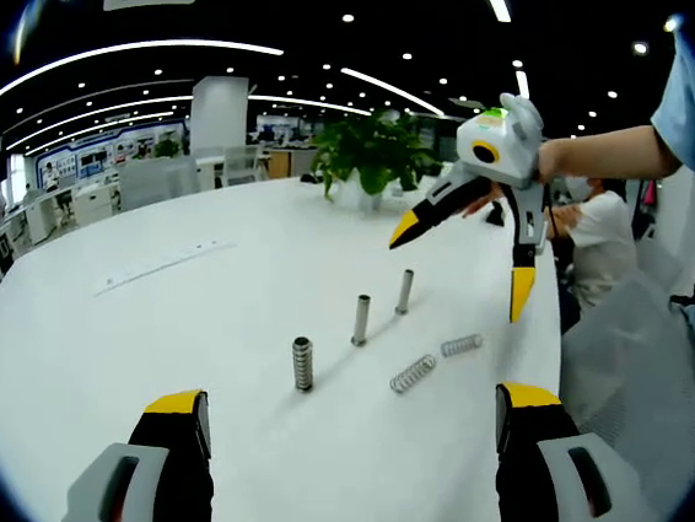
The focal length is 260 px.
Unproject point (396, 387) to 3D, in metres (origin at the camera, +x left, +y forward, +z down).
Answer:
(-0.045, 0.217, 0.116)

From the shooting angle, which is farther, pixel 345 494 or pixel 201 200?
pixel 201 200

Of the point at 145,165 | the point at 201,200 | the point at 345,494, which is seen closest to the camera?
the point at 345,494

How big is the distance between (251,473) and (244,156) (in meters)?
3.251

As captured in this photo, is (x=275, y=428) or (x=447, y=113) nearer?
(x=275, y=428)

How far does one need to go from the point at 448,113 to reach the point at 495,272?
6.395 metres

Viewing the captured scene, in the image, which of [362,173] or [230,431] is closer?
[230,431]

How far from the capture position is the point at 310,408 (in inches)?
7.57

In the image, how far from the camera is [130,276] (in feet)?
1.096

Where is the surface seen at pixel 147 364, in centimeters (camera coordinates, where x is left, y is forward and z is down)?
(21.1, 19.8, 10.6)

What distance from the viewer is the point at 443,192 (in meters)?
0.268

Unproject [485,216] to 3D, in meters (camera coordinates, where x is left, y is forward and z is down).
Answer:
(-0.526, 0.886, -0.173)

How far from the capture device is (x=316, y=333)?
0.918 ft

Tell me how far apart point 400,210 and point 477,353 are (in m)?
0.600

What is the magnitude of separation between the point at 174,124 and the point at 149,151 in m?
0.883

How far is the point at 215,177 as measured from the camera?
251.4cm

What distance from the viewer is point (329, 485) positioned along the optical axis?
13.0 cm

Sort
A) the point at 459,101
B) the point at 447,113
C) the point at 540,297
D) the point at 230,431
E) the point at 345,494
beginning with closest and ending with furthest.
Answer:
the point at 345,494, the point at 230,431, the point at 540,297, the point at 459,101, the point at 447,113

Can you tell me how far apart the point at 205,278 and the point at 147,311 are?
4.32 inches

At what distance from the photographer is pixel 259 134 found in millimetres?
5327

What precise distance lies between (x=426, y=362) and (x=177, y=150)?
329.3 centimetres

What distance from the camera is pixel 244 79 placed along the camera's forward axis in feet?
13.979

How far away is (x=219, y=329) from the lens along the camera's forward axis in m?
0.265
